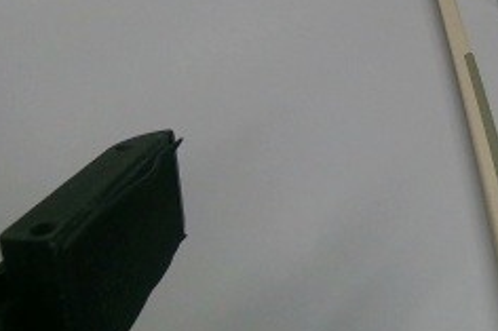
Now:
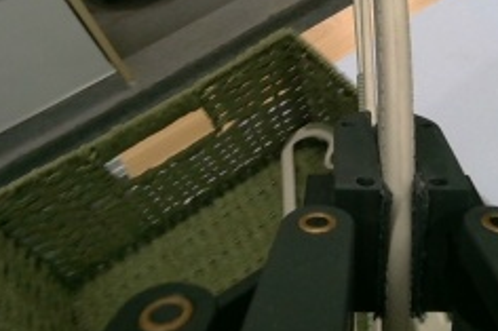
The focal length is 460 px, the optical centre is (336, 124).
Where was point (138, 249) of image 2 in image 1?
out of view
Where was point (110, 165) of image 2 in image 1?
out of view
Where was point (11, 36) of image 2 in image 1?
out of view
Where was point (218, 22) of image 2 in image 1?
out of view
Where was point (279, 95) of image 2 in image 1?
out of view
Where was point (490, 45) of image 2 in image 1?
out of view
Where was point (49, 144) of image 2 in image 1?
out of view
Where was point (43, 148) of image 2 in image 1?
out of view
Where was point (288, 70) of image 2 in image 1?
out of view
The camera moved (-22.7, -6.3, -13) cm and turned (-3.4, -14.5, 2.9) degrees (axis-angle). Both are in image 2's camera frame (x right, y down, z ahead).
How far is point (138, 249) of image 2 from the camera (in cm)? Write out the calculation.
Match in image 1: out of view, so can't triangulate
Depth by eye ≈ 38.9 cm
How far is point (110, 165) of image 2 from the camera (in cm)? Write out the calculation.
Match in image 1: out of view, so can't triangulate
Depth by eye ≈ 33.4 cm
